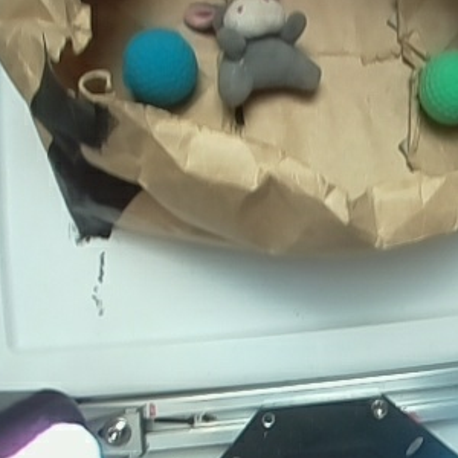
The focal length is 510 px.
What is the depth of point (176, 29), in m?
0.309
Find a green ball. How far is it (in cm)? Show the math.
Position in the image: (457, 87)
Edges: (455, 51), (455, 125)
Size in the image = 125 - 51 = 74 px
Actual size ≈ 4.0 cm
Depth = focal length · actual size / size in the image = 510 · 4.0 / 74 = 27.6 cm
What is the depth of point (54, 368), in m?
0.299
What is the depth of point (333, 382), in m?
0.297
